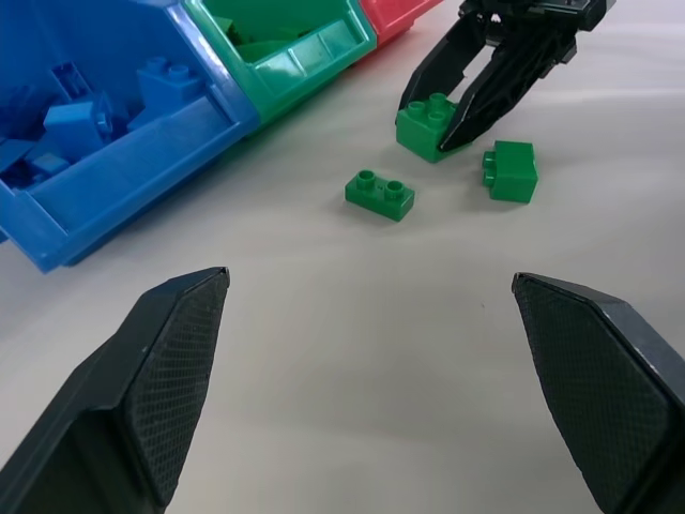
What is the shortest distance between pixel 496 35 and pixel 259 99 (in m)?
0.136

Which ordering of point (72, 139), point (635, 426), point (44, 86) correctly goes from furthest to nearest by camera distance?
1. point (44, 86)
2. point (72, 139)
3. point (635, 426)

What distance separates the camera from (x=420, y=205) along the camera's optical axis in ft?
0.691

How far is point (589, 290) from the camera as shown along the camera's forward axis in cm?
8.2

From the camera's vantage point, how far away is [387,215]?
20.5 cm

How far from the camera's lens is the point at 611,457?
67 mm

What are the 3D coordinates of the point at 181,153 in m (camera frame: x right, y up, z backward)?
(-0.074, 0.048, -0.194)

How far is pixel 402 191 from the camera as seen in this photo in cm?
20.0

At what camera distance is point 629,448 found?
0.207 feet

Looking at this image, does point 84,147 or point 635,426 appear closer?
point 635,426

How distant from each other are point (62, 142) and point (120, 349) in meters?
0.172

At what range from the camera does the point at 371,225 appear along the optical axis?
0.204 m

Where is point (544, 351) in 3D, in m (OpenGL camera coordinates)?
(0.042, -0.020, -0.088)

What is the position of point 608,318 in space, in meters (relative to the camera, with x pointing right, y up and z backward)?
(0.045, -0.010, -0.070)

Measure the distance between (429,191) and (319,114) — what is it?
101 millimetres

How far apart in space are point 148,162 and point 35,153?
0.285 feet

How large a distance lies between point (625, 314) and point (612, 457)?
24 mm

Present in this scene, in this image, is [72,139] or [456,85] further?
[456,85]

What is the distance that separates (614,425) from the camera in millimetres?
66

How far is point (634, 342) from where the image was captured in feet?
0.215

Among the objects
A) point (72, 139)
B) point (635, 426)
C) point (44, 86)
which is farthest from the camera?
point (44, 86)

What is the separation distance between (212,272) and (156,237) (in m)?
0.129

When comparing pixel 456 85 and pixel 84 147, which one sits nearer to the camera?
pixel 84 147
